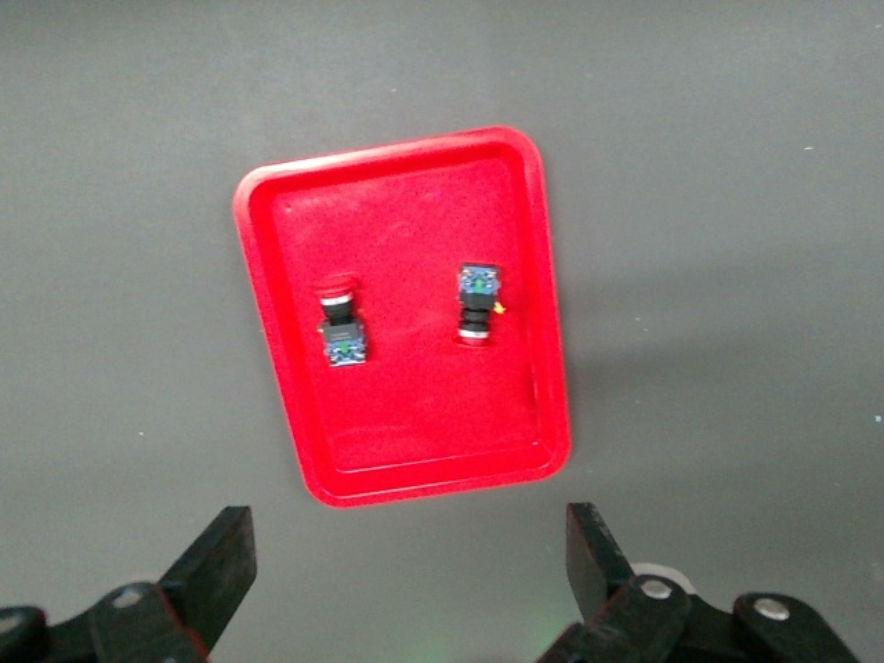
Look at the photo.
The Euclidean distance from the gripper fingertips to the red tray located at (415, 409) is 37.1 cm.
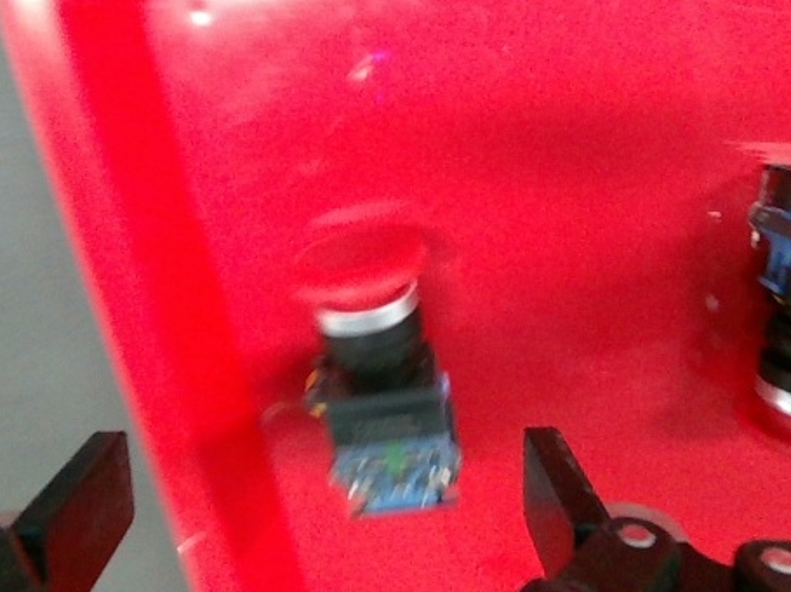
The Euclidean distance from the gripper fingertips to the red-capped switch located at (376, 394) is 2.5 cm.
